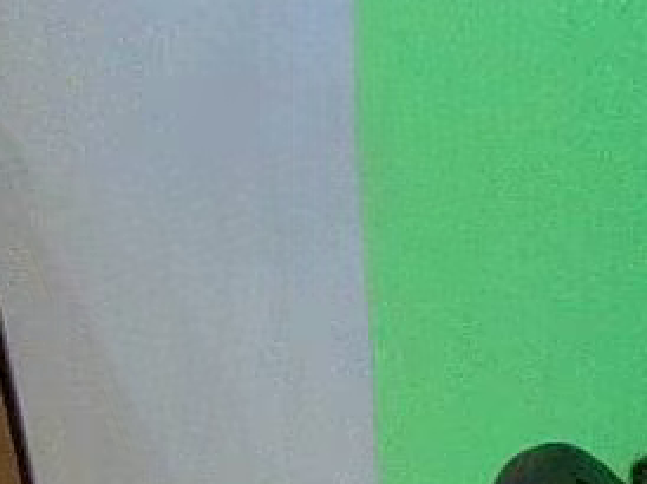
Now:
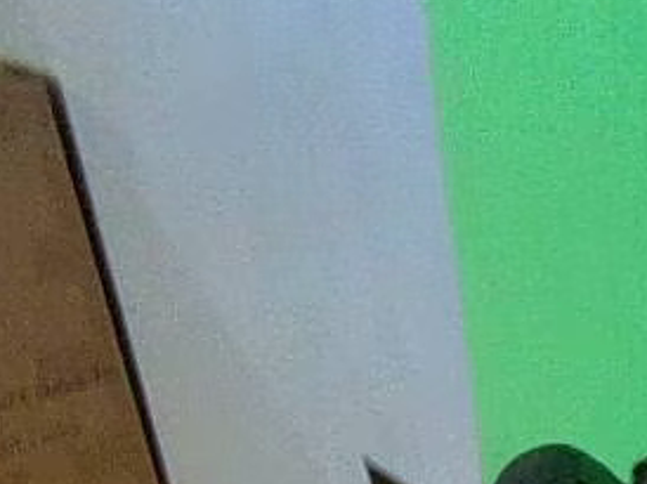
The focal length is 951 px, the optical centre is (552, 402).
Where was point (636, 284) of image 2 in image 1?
[570, 341]
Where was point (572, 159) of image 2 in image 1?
[503, 192]
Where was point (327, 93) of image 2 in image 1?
[234, 107]
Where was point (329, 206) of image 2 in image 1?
[230, 233]
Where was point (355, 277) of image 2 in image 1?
[253, 314]
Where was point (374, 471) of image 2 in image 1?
out of view
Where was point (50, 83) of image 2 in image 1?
out of view
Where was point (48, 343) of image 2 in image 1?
out of view
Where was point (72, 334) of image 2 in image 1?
out of view
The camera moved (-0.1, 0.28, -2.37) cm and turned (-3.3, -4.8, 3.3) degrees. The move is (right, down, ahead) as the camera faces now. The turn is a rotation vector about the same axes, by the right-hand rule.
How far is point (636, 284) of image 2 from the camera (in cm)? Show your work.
Match in image 1: (570, 341)
Lens distortion: small
With the camera's turn undone = (570, 341) rotated by (3.3, 4.8, -3.3) degrees = (645, 282)
Shift in x = 645 - 636 = 9 px, too small to triangulate
Depth by eye: about 15.2 cm
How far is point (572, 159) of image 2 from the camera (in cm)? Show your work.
Match in image 1: (503, 192)
Lens distortion: small
With the camera's turn undone = (503, 192) rotated by (3.3, 4.8, -3.3) degrees = (569, 135)
Shift in y = 135 - 159 = -24 px
Pixels from centre = 135 - 402 = -267 px
Depth = (focal length * move down - pixels from centre * move ahead) / shift = (951 * 0.28 - (-267) * (-2.37)) / (-24) = (266.28 - 632.79) / (-24) = -366.51 / (-24) = 15.3 cm
